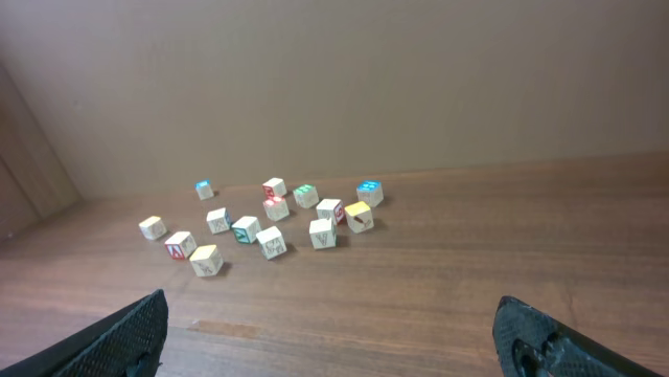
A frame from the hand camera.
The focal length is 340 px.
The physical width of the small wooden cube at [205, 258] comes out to 3.8 centimetres.
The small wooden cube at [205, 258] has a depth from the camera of 45.0 centimetres.
